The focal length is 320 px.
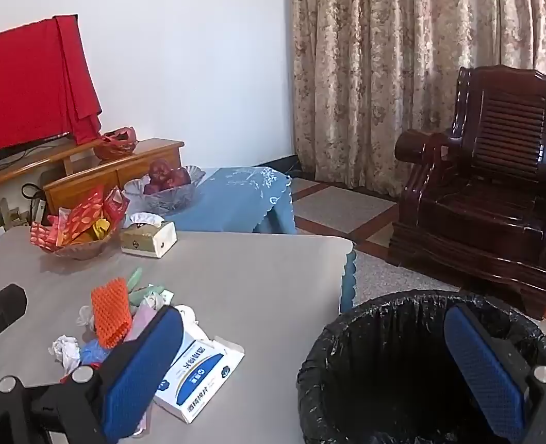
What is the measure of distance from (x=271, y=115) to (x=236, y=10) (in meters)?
0.971

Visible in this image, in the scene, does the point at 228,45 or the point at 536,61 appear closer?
the point at 536,61

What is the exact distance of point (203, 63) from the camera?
2.055 m

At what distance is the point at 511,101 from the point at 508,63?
249 millimetres

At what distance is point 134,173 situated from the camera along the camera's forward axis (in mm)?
1532

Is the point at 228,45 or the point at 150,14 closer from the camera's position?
the point at 150,14

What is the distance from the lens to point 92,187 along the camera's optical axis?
1393 millimetres

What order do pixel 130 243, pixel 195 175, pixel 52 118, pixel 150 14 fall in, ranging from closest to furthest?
1. pixel 130 243
2. pixel 195 175
3. pixel 52 118
4. pixel 150 14

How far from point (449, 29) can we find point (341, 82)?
0.938 m

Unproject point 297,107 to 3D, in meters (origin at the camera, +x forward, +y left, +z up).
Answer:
(2.606, -0.197, 0.988)

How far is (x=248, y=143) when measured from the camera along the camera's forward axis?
8.364 feet

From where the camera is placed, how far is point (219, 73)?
2.171m

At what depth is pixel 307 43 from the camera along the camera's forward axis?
2319mm

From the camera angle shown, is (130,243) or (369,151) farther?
(369,151)

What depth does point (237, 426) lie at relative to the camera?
1.006ft

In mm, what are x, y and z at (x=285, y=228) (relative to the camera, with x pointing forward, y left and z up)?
(1336, -52, -28)

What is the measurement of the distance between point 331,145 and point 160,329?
8.008 feet

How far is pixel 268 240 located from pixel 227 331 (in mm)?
291

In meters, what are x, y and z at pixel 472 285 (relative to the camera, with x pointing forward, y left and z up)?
(1.169, -0.866, -0.284)

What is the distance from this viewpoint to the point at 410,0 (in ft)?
5.114

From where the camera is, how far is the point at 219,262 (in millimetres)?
642

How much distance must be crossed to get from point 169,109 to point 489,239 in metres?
2.019

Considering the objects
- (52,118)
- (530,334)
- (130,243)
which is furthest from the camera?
(52,118)
